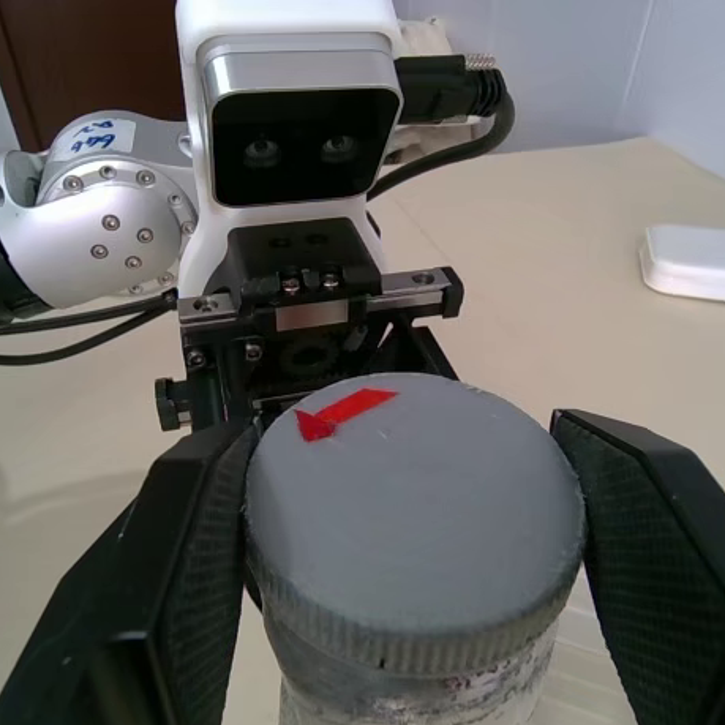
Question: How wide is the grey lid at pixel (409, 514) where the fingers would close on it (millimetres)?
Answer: The grey lid at pixel (409, 514): about 46 mm.

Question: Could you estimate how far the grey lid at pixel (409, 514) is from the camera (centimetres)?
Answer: Maybe 8.5 cm.

